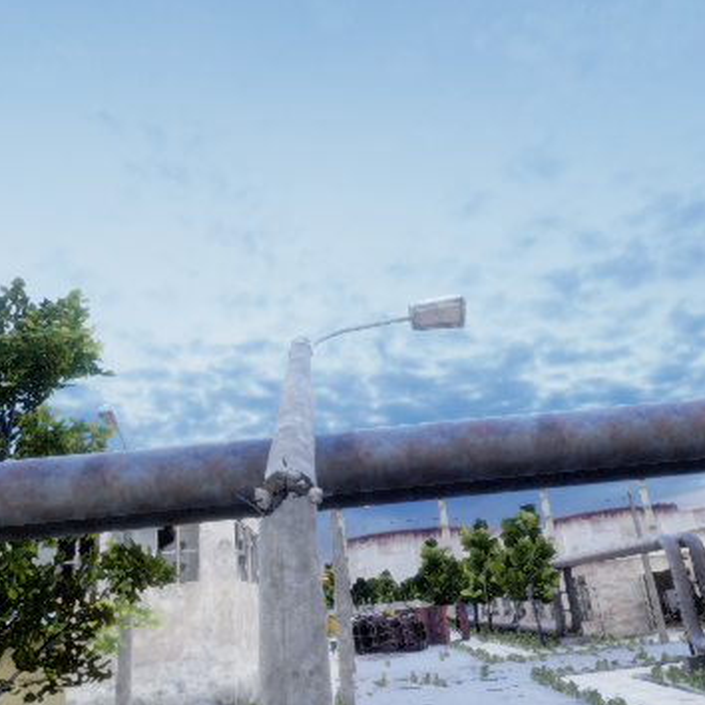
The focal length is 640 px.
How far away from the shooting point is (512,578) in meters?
42.1

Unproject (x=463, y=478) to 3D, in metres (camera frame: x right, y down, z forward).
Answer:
(1.02, 1.19, 5.78)

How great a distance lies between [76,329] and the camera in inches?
446

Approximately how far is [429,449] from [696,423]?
2494 millimetres

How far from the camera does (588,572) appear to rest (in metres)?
43.1

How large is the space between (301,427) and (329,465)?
58cm

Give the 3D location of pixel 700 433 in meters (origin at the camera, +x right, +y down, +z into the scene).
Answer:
(3.21, 0.77, 5.74)

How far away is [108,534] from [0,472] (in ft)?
75.6

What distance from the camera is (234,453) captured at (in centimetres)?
569

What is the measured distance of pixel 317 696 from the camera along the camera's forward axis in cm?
365

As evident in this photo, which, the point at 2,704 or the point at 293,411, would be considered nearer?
the point at 293,411

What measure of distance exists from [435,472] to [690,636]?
2452cm

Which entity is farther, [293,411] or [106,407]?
[106,407]

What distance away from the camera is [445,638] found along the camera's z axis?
53.2 m

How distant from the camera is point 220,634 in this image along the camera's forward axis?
25036 mm

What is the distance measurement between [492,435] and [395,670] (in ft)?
121

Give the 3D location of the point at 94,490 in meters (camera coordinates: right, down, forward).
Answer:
(-2.23, 1.22, 5.56)

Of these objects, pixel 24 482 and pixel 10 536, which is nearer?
pixel 24 482

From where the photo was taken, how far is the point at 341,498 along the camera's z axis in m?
6.55

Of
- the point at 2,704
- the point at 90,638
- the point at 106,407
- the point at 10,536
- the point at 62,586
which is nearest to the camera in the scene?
the point at 10,536

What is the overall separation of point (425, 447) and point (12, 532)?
424cm

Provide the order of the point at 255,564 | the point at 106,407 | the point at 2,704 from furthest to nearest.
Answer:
the point at 255,564 > the point at 2,704 > the point at 106,407

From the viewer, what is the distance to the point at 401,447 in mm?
5681
